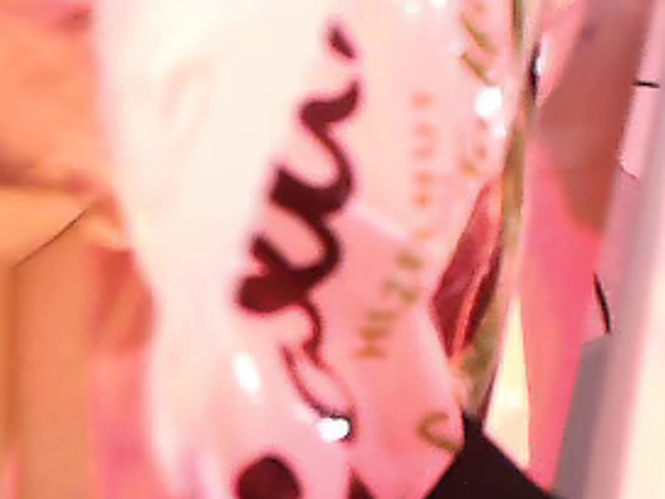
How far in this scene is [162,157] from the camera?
8.3 centimetres

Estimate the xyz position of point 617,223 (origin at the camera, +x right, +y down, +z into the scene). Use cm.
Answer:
(12.2, -1.1, 47.5)

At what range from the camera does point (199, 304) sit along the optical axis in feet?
0.270

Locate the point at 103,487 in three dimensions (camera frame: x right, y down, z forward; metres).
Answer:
(-0.067, 0.069, 0.331)

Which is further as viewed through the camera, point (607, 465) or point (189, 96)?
point (607, 465)

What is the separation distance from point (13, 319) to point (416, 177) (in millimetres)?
261

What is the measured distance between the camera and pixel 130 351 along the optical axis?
0.343m

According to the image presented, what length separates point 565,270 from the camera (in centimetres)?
45.2

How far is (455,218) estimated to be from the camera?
3.56 inches

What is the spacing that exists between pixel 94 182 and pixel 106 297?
54 mm

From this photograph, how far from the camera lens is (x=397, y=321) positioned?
3.43 inches

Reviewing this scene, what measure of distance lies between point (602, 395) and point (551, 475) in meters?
0.044

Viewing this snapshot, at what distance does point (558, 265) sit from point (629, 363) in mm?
47

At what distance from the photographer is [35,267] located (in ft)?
1.092

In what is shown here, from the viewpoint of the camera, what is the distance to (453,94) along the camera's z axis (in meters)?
0.090

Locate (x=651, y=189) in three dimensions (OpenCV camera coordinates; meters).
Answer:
(0.139, -0.026, 0.481)

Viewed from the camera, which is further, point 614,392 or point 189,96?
point 614,392

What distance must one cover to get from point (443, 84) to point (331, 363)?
0.080 ft

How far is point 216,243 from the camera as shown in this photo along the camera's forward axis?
83 mm

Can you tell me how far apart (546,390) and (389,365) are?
0.356m
